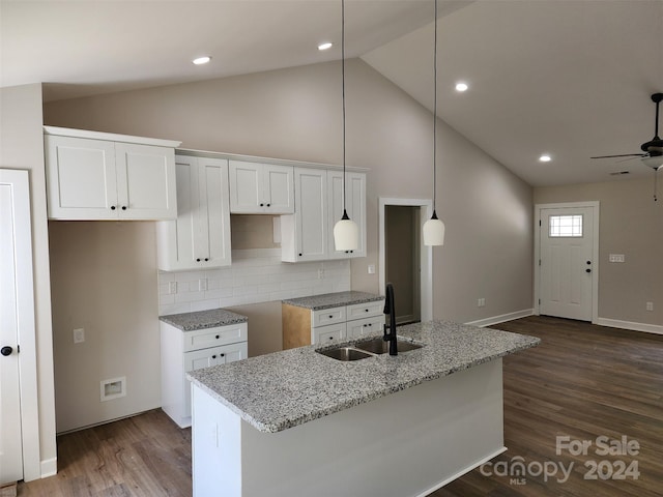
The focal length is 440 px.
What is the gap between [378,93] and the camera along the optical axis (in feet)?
18.4

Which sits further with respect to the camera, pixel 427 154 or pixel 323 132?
pixel 427 154

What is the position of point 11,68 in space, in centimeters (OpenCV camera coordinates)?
(-177, -100, 242)

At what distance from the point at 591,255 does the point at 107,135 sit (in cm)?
727

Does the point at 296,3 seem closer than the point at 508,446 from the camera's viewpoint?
Yes

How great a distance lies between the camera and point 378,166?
18.5 feet

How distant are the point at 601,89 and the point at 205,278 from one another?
4633mm

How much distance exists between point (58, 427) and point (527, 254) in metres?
7.34

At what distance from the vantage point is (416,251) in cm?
716

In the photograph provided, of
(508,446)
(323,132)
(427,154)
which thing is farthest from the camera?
(427,154)

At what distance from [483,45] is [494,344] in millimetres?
3297

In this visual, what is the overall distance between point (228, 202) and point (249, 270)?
0.84m

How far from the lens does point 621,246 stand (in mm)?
6887

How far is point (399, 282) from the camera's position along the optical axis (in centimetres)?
716

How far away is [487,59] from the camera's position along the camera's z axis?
4.73 metres

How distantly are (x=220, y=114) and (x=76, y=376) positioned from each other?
2.65 m

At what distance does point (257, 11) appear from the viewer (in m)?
2.59

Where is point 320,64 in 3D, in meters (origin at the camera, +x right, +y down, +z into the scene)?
(-0.12, -2.10, 4.98)

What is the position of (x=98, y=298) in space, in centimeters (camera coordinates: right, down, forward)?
(-194, 42, 364)

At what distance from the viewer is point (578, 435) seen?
342 cm

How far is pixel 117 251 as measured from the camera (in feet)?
12.2

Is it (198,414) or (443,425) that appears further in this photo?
(443,425)

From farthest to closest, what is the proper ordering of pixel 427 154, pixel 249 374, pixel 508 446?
pixel 427 154 → pixel 508 446 → pixel 249 374
